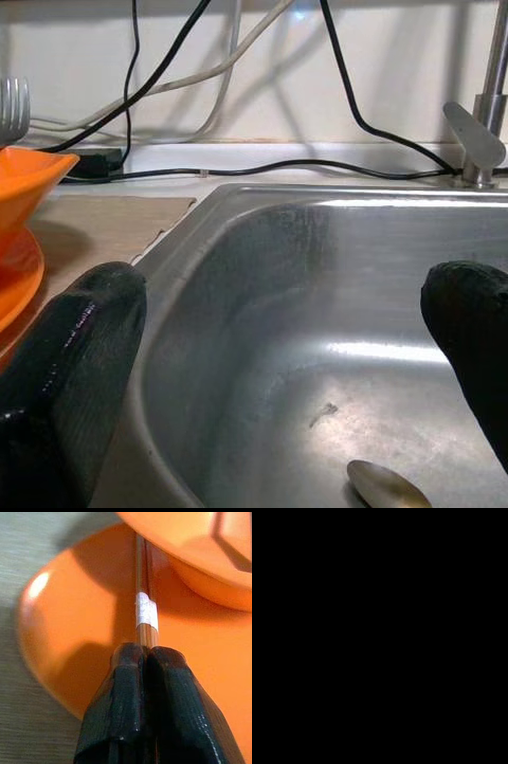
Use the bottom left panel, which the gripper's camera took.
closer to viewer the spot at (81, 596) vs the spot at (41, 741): the spot at (41, 741)
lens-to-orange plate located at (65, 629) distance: 13.0 cm
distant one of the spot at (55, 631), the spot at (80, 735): the spot at (55, 631)
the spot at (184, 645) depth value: 12.8 cm
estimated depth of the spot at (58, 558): 15.6 cm
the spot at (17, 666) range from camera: 12.1 cm
